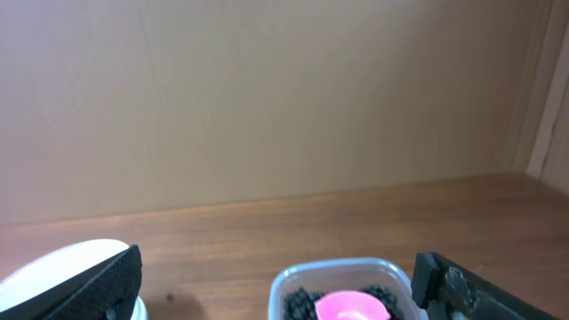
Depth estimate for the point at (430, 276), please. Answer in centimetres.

8.8 cm

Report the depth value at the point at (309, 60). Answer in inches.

21.7 in

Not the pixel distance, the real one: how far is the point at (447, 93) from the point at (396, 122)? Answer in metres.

0.112 m

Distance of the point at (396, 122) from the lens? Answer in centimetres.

60.3 cm

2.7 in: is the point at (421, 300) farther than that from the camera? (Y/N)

Y

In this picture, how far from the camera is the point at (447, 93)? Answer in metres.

0.581 m

